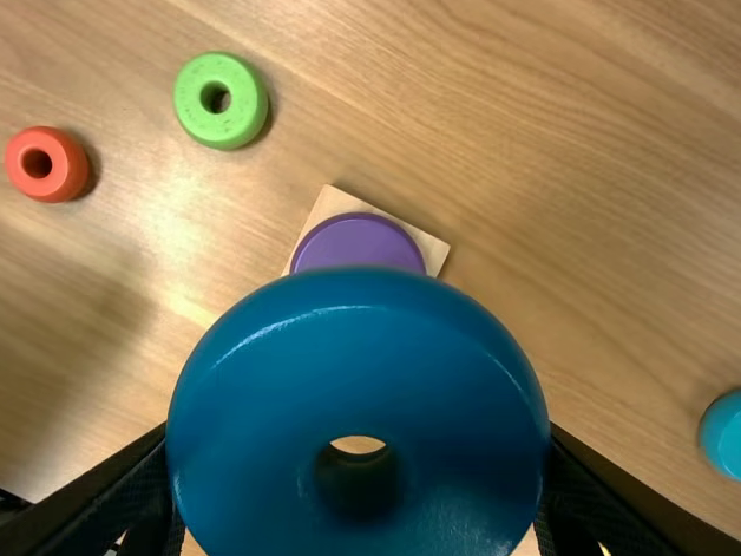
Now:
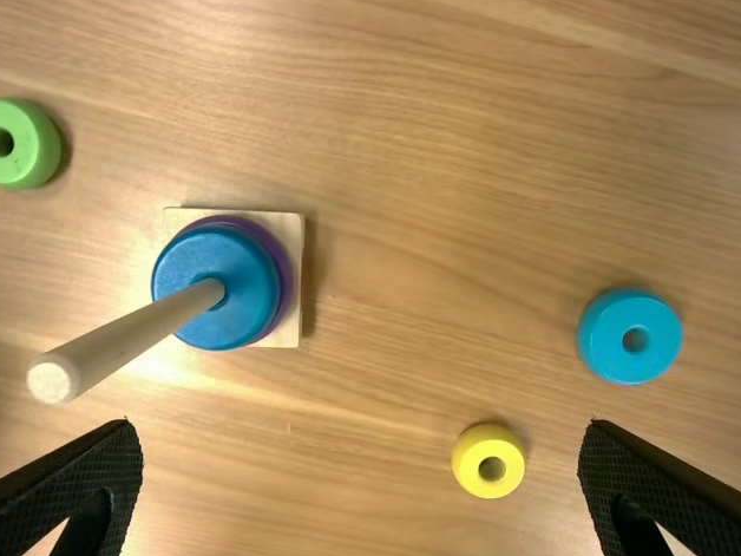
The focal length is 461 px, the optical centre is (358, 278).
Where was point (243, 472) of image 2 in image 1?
hidden
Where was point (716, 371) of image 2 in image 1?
out of view
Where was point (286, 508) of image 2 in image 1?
hidden
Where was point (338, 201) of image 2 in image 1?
[520, 241]
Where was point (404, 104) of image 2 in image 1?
[610, 166]
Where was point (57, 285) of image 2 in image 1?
[214, 251]
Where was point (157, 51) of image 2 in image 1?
[391, 49]
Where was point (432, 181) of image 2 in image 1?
[613, 245]
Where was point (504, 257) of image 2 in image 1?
[656, 333]
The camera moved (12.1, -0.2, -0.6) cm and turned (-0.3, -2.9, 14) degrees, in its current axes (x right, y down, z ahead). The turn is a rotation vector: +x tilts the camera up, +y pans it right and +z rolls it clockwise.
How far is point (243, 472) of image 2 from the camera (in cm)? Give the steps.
Same point in image 1: hidden, so can't triangulate
Estimated depth: about 32.1 cm
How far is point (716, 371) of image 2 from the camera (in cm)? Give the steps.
Same point in image 1: out of view, so can't triangulate
Estimated depth: about 30.9 cm
